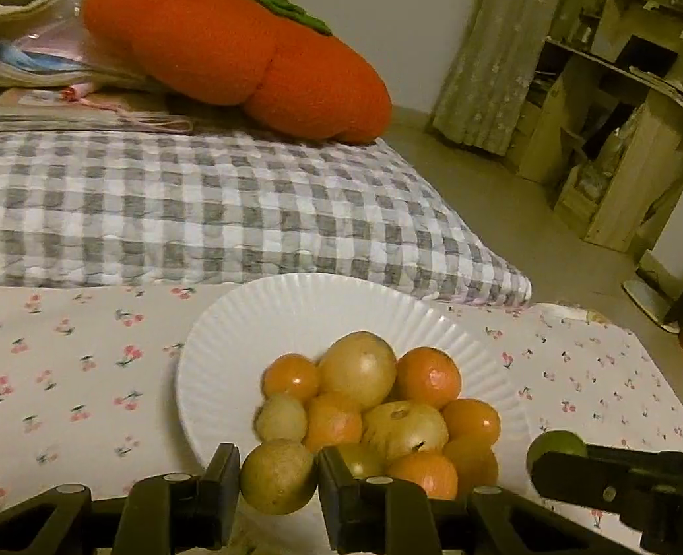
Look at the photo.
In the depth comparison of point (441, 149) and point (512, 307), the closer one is point (512, 307).
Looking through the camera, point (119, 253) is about 33.4 centimetres away.
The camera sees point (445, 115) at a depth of 230.1 centimetres.
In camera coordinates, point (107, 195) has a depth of 33.4 centimetres.
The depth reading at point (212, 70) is 40.3 centimetres.
